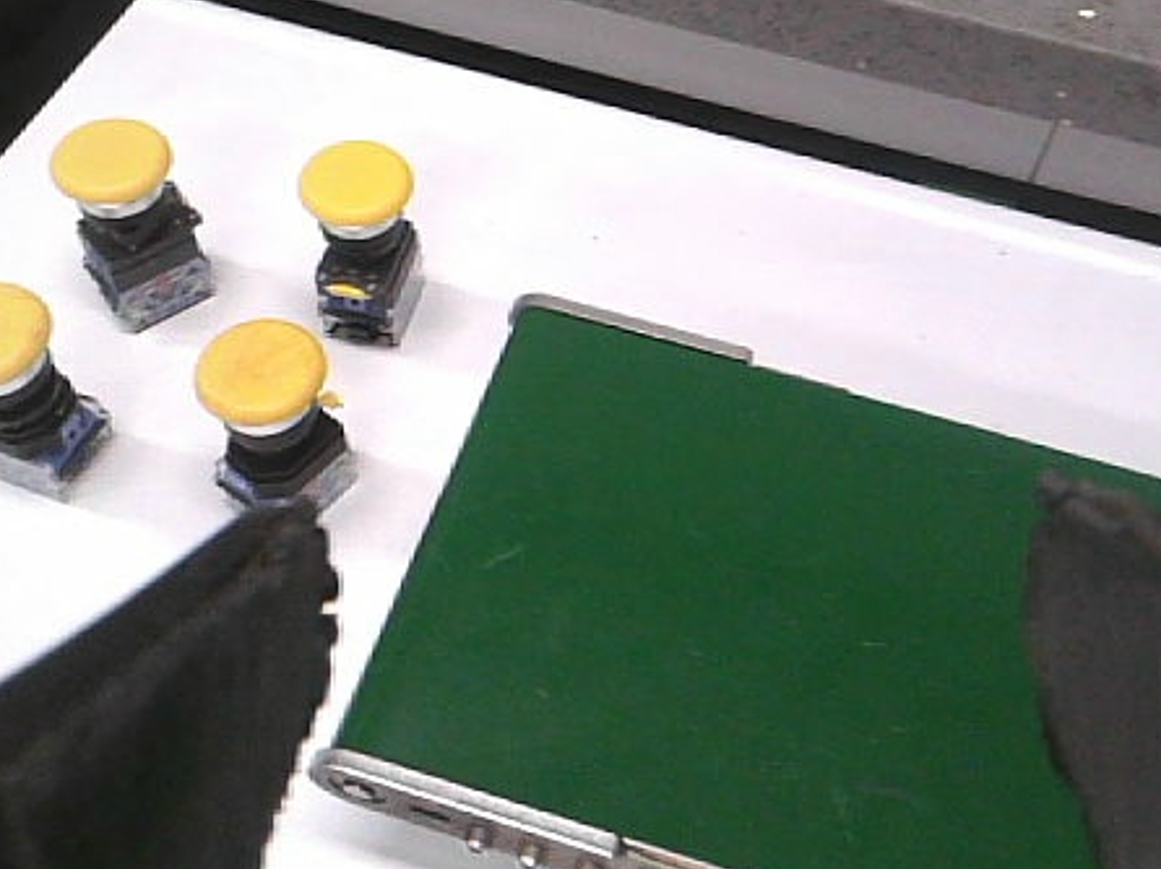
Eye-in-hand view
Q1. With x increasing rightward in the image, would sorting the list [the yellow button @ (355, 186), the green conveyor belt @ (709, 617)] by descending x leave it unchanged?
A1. No.

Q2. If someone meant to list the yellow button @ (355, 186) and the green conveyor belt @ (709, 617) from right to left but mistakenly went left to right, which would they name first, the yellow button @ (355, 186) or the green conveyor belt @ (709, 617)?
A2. The yellow button.

